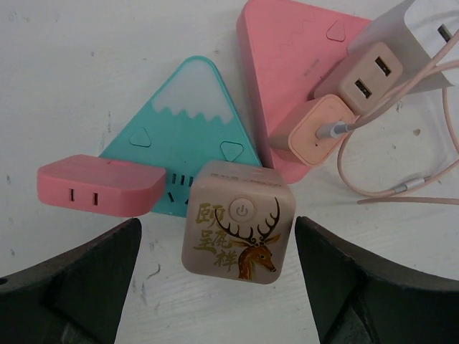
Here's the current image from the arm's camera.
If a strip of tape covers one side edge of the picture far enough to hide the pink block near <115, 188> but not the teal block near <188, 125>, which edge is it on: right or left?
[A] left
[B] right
A

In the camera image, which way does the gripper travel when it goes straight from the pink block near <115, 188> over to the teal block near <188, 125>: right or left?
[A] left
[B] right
B

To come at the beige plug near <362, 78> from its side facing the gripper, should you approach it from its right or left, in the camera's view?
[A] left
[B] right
A

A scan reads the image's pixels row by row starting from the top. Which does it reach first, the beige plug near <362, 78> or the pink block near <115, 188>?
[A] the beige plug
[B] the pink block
A

